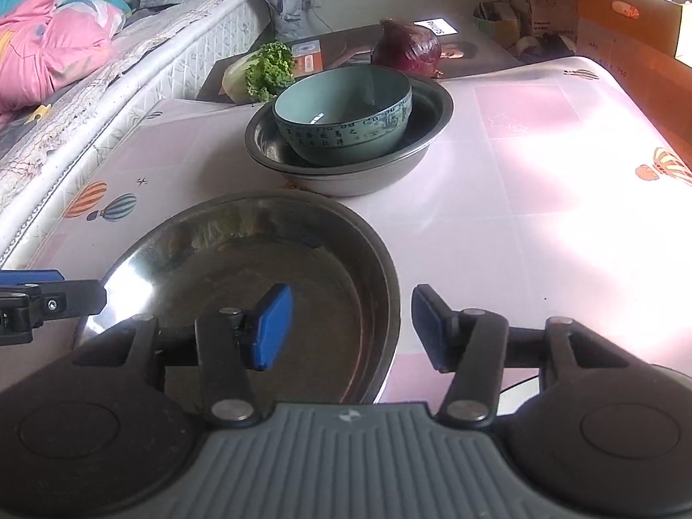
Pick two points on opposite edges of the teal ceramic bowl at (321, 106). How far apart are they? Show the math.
Physical span ≈ 10.8 cm
Edges: (278, 126), (411, 105)
Span in the image = √((411 − 278)² + (126 − 105)²) = 135 px
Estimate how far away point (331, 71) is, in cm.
38.2
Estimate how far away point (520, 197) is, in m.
0.288
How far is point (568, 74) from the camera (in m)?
0.439
